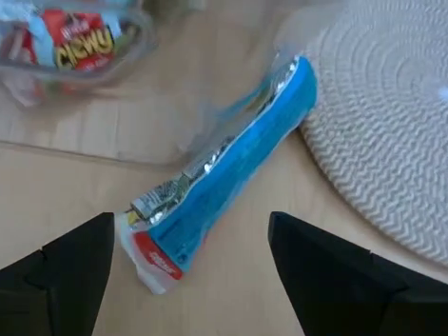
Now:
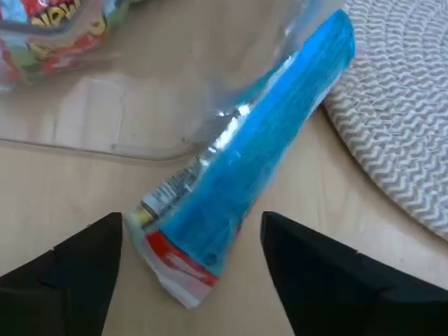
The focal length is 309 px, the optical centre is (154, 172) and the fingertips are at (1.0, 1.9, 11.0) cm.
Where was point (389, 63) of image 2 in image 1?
[353, 90]
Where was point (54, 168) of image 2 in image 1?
[69, 172]
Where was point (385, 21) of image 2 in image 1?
[351, 55]
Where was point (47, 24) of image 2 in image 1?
[68, 52]
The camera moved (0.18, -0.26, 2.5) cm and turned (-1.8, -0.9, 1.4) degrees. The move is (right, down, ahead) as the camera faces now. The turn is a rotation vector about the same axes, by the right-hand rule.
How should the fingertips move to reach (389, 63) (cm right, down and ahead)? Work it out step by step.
In image 1: (353, 90)
Lens distortion: small
With the camera's turn undone = (353, 90) rotated by (1.8, 0.9, -1.4) degrees = (360, 74)
Shift in x = 360 − 389 = -29 px
Pixels from centre = 360 − 154 = 206 px
Depth = (focal length × move right − pixels from centre × move ahead) ÷ shift = (309 × 0.18 − 206 × 2.5) ÷ (-29) = (55.62 − 515) ÷ (-29) = -459.38 ÷ (-29) = 15.8 cm
Right of the camera ≈ 12.2 cm
Down from the camera ≈ -5.7 cm
From the fingertips = (right, down, depth) − fingertips = (12.2, -5.7, 15.8) − (1.0, 1.9, 11.0) = (11.2, -7.6, 4.8) cm
Between the fingers? no
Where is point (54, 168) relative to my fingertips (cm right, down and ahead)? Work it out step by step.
In image 1: (69, 172)
Lens distortion: small
With the camera's turn undone = (69, 172) rotated by (1.8, 0.9, -1.4) degrees = (74, 164)
Shift in x = 74 − 54 = 20 px
Pixels from centre = 74 − 154 = -80 px
Depth = (focal length × move right − pixels from centre × move ahead) ÷ shift = (309 × 0.18 − (-80) × 2.5) ÷ 20 = (55.62 − (-200)) ÷ 20 = 255.62 ÷ 20 = 12.8 cm
Right of the camera = (x − centre x) × depth ÷ focal length = (54 − 154) × 12.8 ÷ 309 = -4.1 cm
Down from the camera = (y − centre y) × depth ÷ focal length = (168 − 172) × 12.8 ÷ 309 = -0.2 cm
From the fingertips = (right, down, depth) − fingertips = (-4.1, -0.2, 12.8) − (1.0, 1.9, 11.0) = (-5.1, -2.1, 1.8) cm
Between the fingers? no
